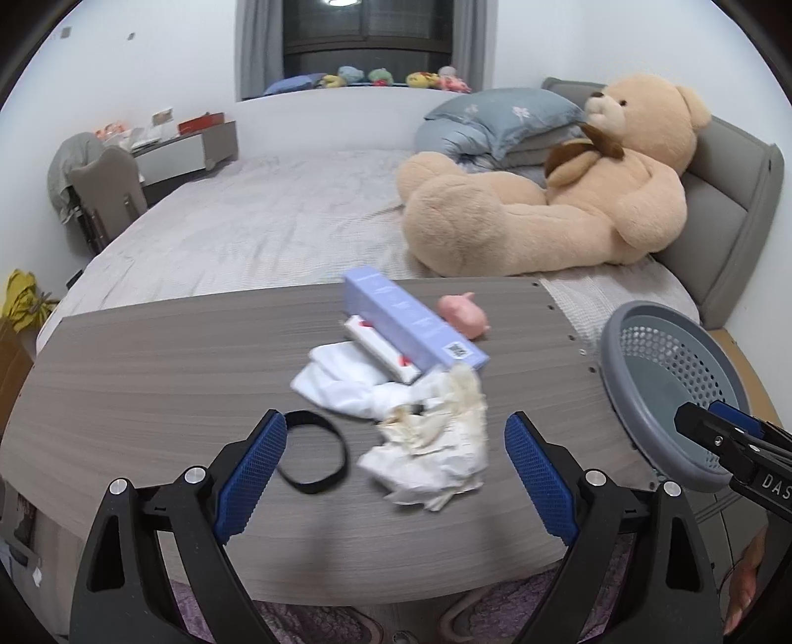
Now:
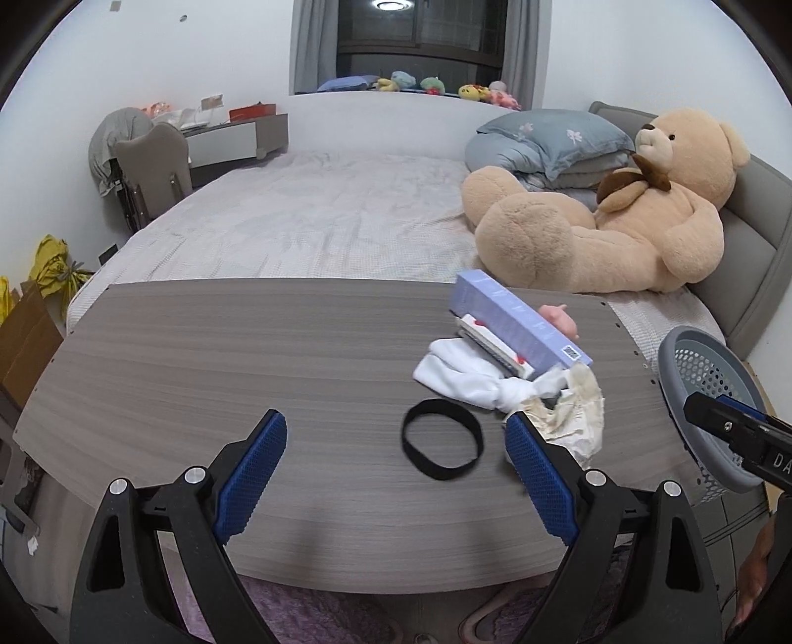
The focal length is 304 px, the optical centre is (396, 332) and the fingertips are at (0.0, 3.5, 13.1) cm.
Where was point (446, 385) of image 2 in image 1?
[319, 394]
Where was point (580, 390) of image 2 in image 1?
[462, 395]
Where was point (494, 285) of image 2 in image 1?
[380, 281]
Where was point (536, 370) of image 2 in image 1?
[421, 372]
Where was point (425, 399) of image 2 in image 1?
[292, 411]
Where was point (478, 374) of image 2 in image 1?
[353, 381]
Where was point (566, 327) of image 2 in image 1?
[469, 318]
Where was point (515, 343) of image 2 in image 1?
[400, 343]
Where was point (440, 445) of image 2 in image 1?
[306, 458]
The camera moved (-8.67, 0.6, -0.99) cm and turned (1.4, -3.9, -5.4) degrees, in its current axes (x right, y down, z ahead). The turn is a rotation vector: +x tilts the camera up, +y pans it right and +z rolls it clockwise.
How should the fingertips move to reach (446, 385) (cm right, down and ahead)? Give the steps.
Same point in image 1: (319, 394)
Lens distortion: small
Without the rotation = (319, 394) rotated by (-1.4, 3.9, 5.4) degrees = (335, 394)
Parallax in x = 335 - 446 = -111 px
Pixels from centre = 335 - 396 = -61 px
Depth = (focal length * move right - pixels from centre * move ahead) / parallax = (304 * (-8.67) - (-61) * (-0.99)) / (-111) = (-2635.68 - 60.39) / (-111) = -2696.07 / (-111) = 24.3 cm
Right of the camera = (x - centre x) * depth / focal length = (446 - 396) * 24.3 / 304 = 4.0 cm
Down from the camera = (y - centre y) * depth / focal length = (385 - 332) * 24.3 / 304 = 4.2 cm
From the fingertips = (right, down, depth) - fingertips = (4.0, 4.2, 24.3) - (0.0, 3.5, 13.1) = (4.0, 0.7, 11.2) cm
If I closed now, would that point be between the fingertips? no
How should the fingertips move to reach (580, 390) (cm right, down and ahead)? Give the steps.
Same point in image 1: (462, 395)
Lens distortion: too large to triangulate
Depth ≈ 18.5 cm
Right of the camera ≈ 13.1 cm
Down from the camera ≈ 4.1 cm
From the fingertips = (right, down, depth) - fingertips = (13.1, 4.1, 18.5) - (0.0, 3.5, 13.1) = (13.1, 0.6, 5.4) cm
If I closed now, would that point be between the fingertips? no
